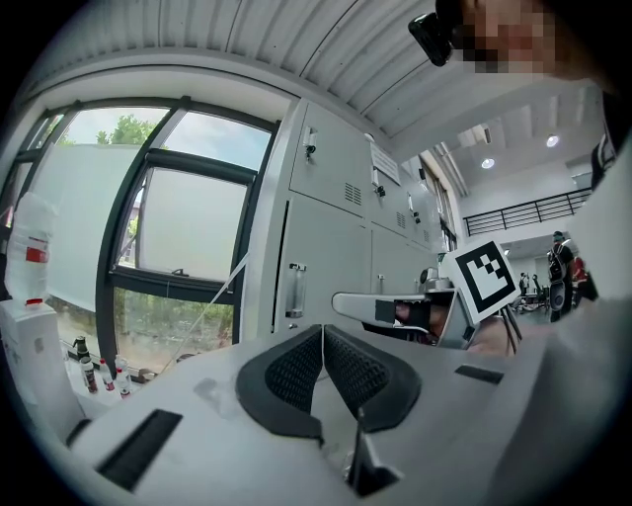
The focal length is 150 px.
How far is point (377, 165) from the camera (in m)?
0.564
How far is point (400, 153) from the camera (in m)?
1.437
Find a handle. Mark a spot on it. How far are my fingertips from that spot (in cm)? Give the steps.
Where the fingertips would meet: at (329, 321), depth ≈ 11.0 cm
Handle: at (294, 300), depth ≈ 29.4 cm
Ahead = object depth − fingertip depth = 29.4 − 11.0 = 18.4 cm
Right of the fingertips ≈ -5.8 cm
Down from the fingertips ≈ 4.6 cm
Straight-line distance = √(ahead² + right² + down²) = √(18.4² + (-5.8)² + 4.6²) = 19.8 cm
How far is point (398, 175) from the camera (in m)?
0.659
